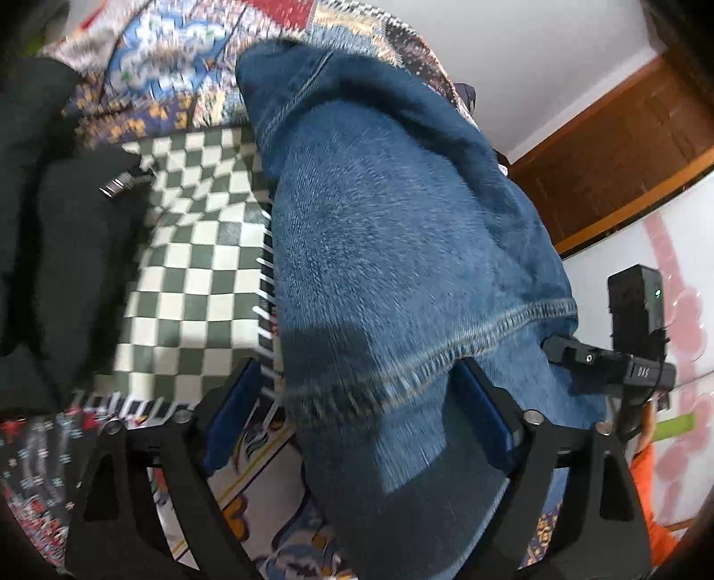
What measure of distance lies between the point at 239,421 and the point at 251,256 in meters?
0.09

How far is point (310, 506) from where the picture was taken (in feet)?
0.32

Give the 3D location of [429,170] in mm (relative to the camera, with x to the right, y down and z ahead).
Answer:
(33, -53, 113)

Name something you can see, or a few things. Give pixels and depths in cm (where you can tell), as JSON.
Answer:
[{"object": "black garment", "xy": [58, 250]}, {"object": "folded blue denim garment", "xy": [393, 250], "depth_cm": 9.6}, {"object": "wooden door", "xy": [625, 147]}, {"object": "patchwork bedspread", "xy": [197, 263], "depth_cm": 12.7}]

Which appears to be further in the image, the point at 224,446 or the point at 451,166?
the point at 451,166

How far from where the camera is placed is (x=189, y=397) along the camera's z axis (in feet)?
0.32

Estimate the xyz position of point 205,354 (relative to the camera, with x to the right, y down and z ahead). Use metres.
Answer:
(-0.070, 0.032, 0.111)

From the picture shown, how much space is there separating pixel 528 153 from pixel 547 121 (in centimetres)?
32.1

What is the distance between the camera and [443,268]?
0.339 feet

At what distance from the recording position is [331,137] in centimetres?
10.5

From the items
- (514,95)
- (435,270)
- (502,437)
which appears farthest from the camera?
(514,95)

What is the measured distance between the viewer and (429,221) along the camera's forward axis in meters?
0.11

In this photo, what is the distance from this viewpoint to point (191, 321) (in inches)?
4.53

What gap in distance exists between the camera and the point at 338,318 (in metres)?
0.09

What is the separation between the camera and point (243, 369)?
9.2cm

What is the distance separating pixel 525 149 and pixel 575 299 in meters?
1.34

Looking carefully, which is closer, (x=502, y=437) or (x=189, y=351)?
(x=502, y=437)

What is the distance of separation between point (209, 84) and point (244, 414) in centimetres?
32.5
